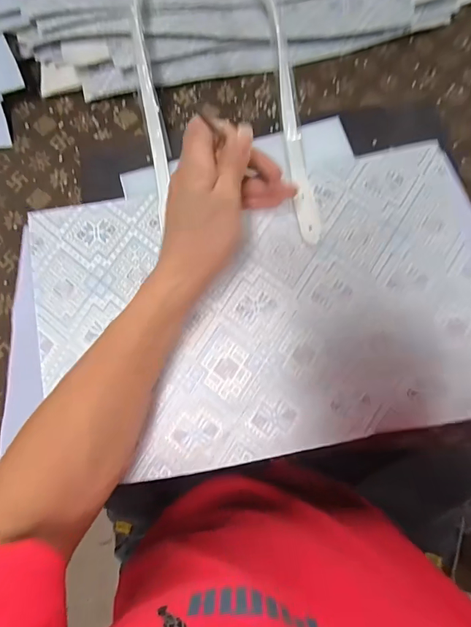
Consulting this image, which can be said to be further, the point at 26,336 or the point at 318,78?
the point at 318,78

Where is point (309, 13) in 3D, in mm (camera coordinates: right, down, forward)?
(82, -332, 443)

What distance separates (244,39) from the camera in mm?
440

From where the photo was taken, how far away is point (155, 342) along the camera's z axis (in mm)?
305

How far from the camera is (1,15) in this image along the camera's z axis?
0.429 metres

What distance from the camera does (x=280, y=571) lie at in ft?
0.924

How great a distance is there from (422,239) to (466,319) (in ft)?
0.279

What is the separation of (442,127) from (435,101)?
33 mm

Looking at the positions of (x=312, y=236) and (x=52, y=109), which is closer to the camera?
(x=312, y=236)

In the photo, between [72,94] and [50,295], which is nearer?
[50,295]

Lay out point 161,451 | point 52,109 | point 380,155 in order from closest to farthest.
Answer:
point 161,451 < point 380,155 < point 52,109

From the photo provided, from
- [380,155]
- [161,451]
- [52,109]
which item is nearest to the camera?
[161,451]

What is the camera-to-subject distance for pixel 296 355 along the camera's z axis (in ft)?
1.256

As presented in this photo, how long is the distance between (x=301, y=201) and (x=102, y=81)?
26.2cm

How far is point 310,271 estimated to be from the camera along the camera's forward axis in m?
0.394

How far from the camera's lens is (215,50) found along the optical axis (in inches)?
17.64

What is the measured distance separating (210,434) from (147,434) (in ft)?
0.186

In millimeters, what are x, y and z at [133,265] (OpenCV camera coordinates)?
(-99, -47, 395)

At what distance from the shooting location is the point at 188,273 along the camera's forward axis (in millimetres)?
307

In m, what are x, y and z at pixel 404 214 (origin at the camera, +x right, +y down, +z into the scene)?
(0.164, -0.096, 0.400)

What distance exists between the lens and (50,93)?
0.457m

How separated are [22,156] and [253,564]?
46.3 cm

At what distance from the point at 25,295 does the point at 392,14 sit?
49.0 cm
